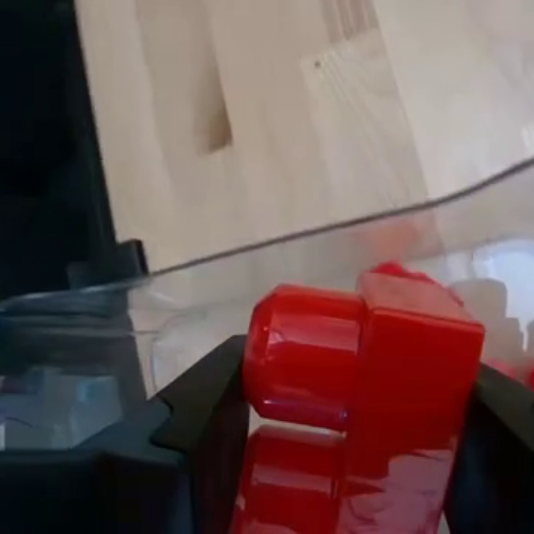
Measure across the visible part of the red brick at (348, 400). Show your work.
Real span ~ 3.7 cm
Opposite edges: (245, 392), (464, 411)
Apparent span = sqrt((464 - 245)**2 + (411 - 392)**2) = 220 px
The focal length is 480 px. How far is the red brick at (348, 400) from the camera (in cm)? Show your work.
Depth = focal length * real span / apparent span = 480 * 3.7 / 220 = 8.1 cm
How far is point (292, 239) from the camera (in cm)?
26.1
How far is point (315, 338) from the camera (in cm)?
8.1
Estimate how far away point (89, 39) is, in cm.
32.0
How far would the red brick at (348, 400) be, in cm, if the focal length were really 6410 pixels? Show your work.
Depth = focal length * real span / apparent span = 6410 * 3.7 / 220 = 107.8 cm
